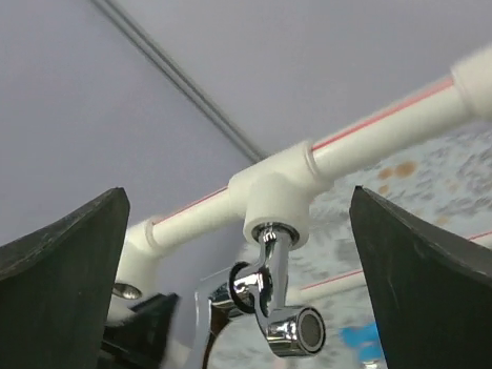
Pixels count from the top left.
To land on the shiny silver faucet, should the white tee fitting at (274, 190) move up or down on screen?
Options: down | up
down

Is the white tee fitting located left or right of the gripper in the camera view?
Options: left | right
right

